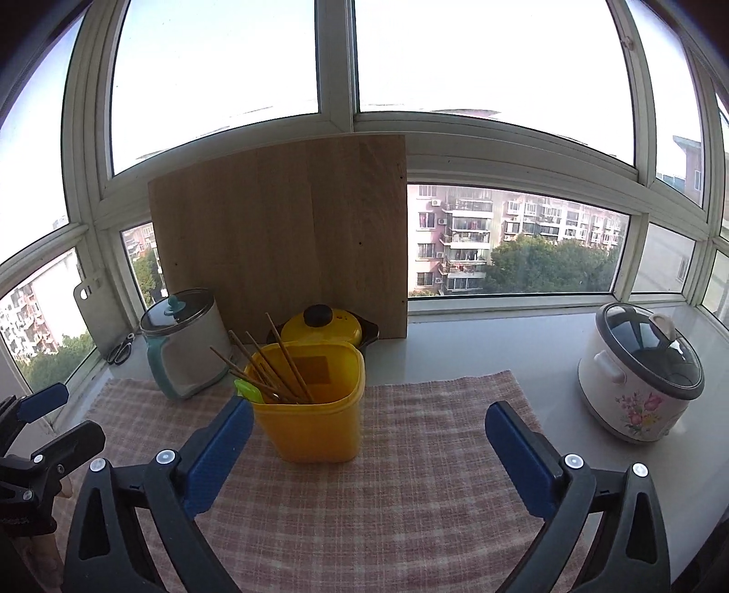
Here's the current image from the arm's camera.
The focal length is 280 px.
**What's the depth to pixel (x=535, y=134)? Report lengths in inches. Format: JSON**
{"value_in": 18.2}

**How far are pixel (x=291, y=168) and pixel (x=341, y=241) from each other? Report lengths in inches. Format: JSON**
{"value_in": 6.6}

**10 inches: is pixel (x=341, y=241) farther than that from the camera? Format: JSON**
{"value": true}

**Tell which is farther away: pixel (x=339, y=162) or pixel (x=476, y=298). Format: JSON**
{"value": "pixel (x=476, y=298)"}

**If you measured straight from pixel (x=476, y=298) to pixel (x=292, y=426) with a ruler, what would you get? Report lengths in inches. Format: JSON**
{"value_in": 22.7}

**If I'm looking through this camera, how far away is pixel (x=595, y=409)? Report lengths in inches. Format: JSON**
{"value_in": 13.4}

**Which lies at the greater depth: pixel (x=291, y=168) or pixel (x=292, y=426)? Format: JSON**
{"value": "pixel (x=291, y=168)"}

